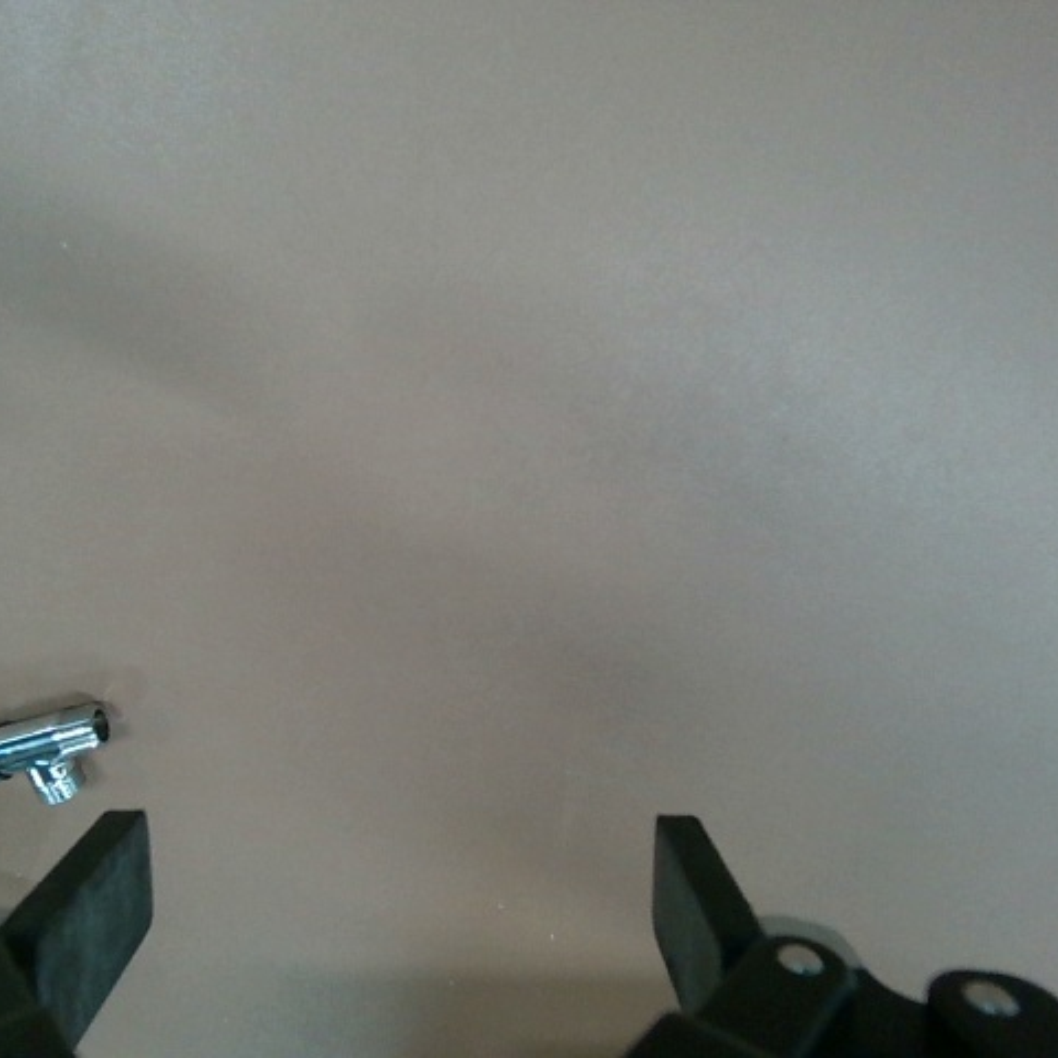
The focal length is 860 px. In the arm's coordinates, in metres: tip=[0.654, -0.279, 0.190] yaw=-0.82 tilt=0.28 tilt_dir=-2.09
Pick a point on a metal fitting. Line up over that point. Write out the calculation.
Metal fitting: pixel (47, 743)
Going straight down, the gripper lands at: (386, 523)
Offset right in the image ~ -0.145 m
Offset up in the image ~ -0.085 m
Image right, in the arm's axes = (cos(yaw), sin(yaw)) = (cos(-0.82), sin(-0.82)) = (0.682, -0.731)
Image up, in the arm's axes = (-sin(yaw), cos(yaw)) = (0.731, 0.682)
Move = offset right * image right + offset up * image up = -0.145 * (0.682, -0.731) + (-0.085) * (0.731, 0.682) = (-0.161, 0.048) m
New position = tip + move = (0.654, -0.279) + (-0.161, 0.048) = (0.493, -0.231) m
Length of the move = sqrt((-0.161)**2 + 0.048**2) = 0.168 m
Lined up before the move (within 0.02 m)? 0.168 >= 0.02, so no
